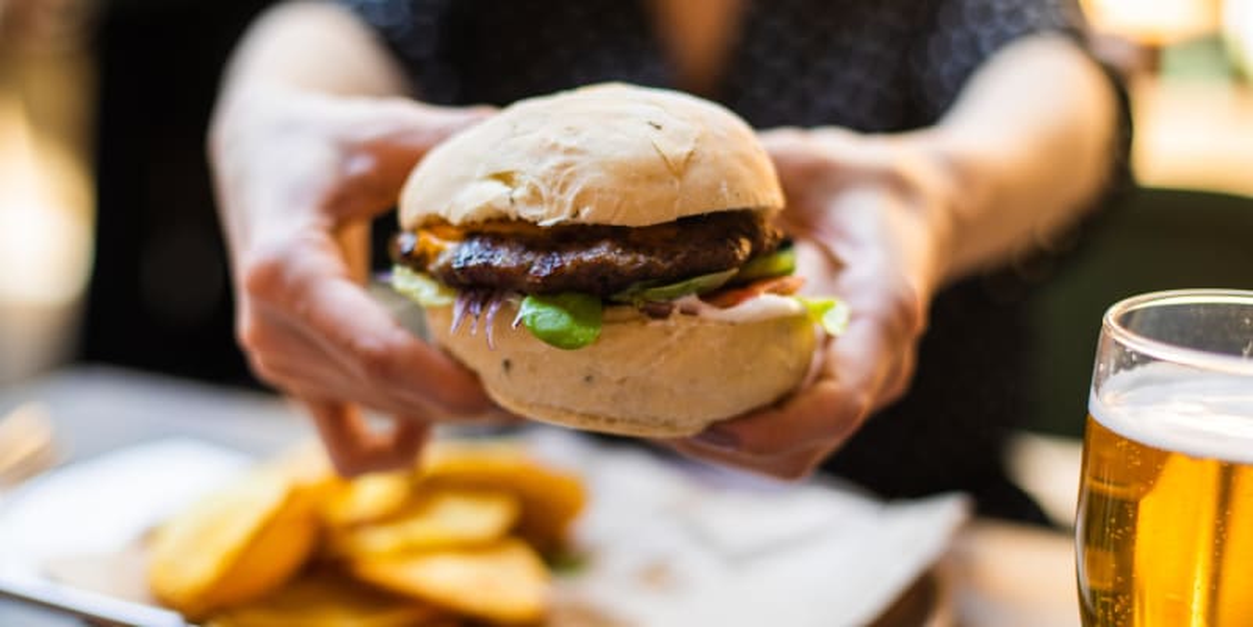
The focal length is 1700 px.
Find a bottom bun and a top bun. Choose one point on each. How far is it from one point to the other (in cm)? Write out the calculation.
Bottom bun: pixel (635, 370), depth ≈ 42.4 cm
Top bun: pixel (594, 162), depth ≈ 41.3 cm
Gap in the image plane ≈ 5.2 cm
Depth gap = 42.4 - 41.3 = 1.1 cm
Total distance = √(gap in the image plane² + depth gap²) = √(5.2² + 1.1²) = 5.3 cm
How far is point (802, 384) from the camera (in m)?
0.444
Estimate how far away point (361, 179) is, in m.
0.490
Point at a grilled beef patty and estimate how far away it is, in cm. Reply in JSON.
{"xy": [586, 253], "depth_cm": 41.7}
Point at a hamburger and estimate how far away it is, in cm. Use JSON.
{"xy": [611, 260], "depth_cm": 41.4}
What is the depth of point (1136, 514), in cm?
37.5
